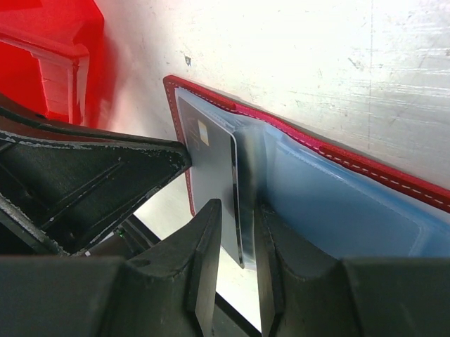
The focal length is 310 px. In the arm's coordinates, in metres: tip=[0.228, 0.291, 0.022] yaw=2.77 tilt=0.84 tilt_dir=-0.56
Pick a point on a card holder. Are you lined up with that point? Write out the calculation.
Card holder: at (363, 208)
Spot straight below the gripper: (236, 204)
Offset right in the picture ~ 0.055 m
Offset up in the picture ~ 0.039 m
Picture right, in the arm's axes = (cos(yaw), sin(yaw)) = (cos(2.77), sin(2.77)) = (-0.932, 0.363)
Picture up, in the arm's axes = (-sin(yaw), cos(yaw)) = (-0.363, -0.932)
Move = offset right * picture right + offset up * picture up = 0.055 * (-0.932, 0.363) + 0.039 * (-0.363, -0.932) = (-0.065, -0.016) m
Target = tip + move = (0.228, 0.291) + (-0.065, -0.016) = (0.163, 0.275) m
Distance to move = sqrt((-0.065)**2 + (-0.016)**2) = 0.067 m
Lined up (within 0.02 m)? 0.067 >= 0.02, so no
